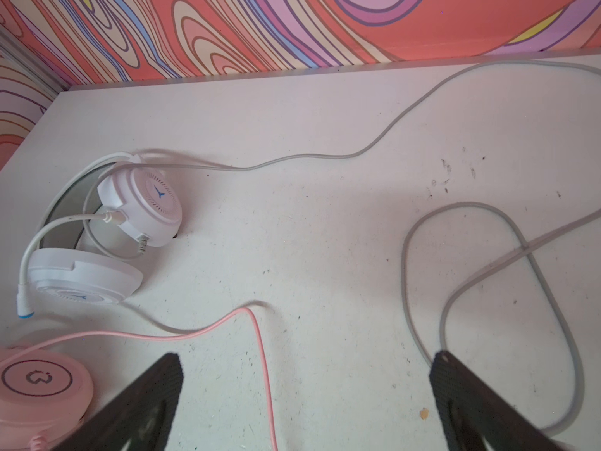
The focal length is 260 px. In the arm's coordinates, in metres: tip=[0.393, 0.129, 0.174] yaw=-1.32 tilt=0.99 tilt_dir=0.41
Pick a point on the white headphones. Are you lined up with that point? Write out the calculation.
White headphones: pixel (79, 275)
Where the gripper would land if lowered straight down: (347, 369)
Offset right in the image: about -0.240 m
Offset up in the image: about 0.075 m
Image right, in the arm's axes = (cos(yaw), sin(yaw)) = (cos(-1.32), sin(-1.32)) = (0.248, -0.969)
Image up, in the arm's axes = (-sin(yaw), cos(yaw)) = (0.969, 0.248)
Move = offset right * image right + offset up * image up = -0.240 * (0.248, -0.969) + 0.075 * (0.969, 0.248) = (0.013, 0.251) m
New position = tip + move = (0.393, 0.129) + (0.013, 0.251) = (0.406, 0.380) m
Length of the move = sqrt(0.013^2 + 0.251^2) = 0.251 m
Lined up (within 0.02 m)? 0.251 >= 0.02, so no
